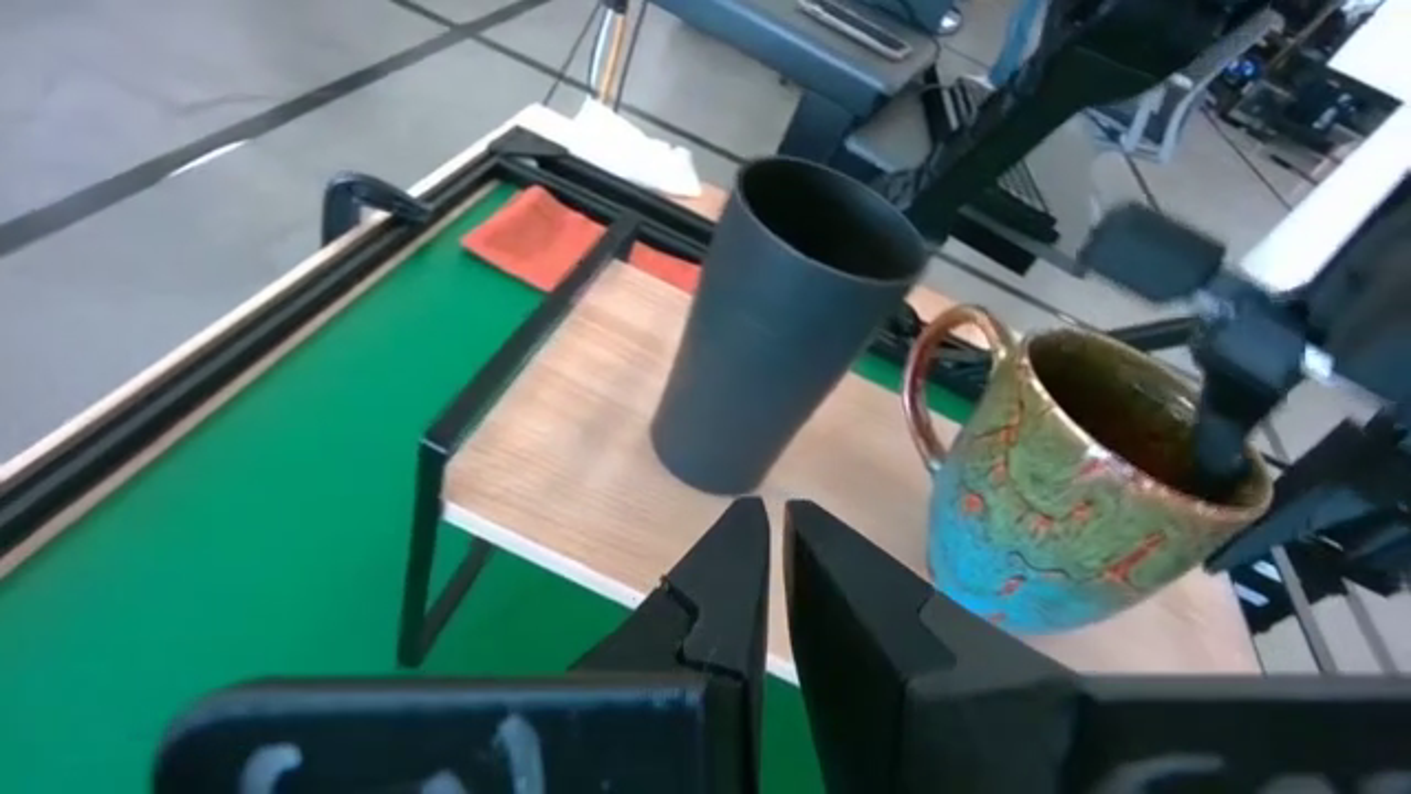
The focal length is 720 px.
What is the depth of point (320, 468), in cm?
42.9
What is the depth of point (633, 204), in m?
0.732
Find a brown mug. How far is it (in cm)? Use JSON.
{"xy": [1085, 473], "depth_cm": 23.9}
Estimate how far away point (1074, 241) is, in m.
0.906
